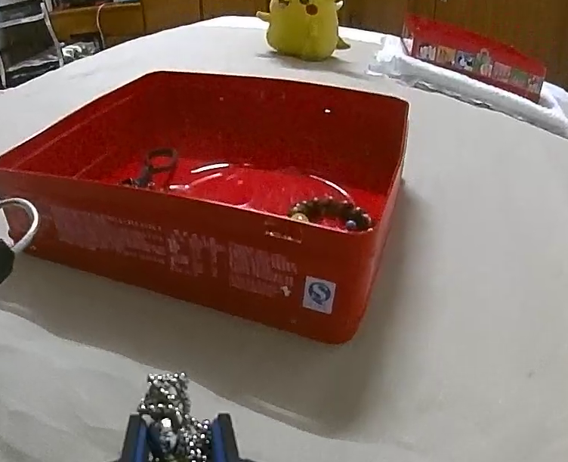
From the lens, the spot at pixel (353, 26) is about 225.7 cm away.
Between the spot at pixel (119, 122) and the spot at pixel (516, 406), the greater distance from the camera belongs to the spot at pixel (119, 122).
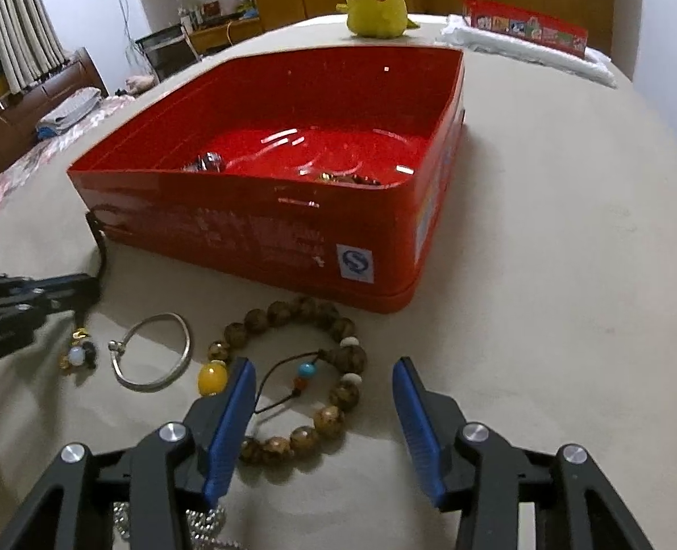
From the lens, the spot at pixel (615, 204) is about 19.5 cm away.
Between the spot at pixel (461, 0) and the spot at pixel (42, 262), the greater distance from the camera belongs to the spot at pixel (461, 0).
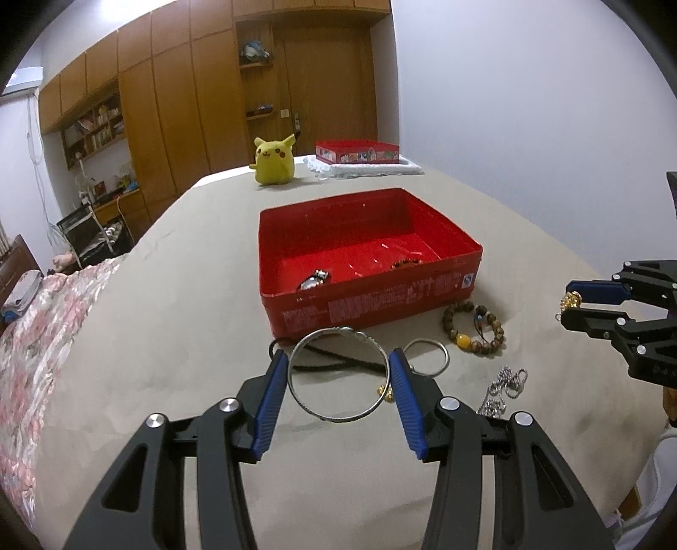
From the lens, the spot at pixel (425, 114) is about 154.0 cm away.
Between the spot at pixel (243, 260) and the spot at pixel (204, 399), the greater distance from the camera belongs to the spot at pixel (243, 260).
